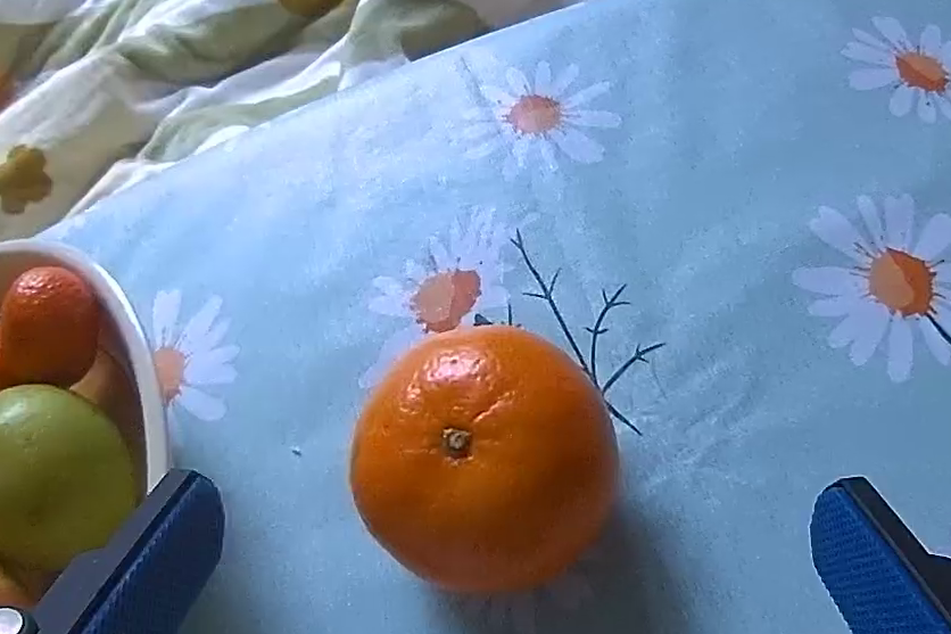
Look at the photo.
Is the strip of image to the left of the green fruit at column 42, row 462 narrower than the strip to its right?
yes
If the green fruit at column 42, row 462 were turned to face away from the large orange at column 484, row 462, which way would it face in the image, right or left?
left
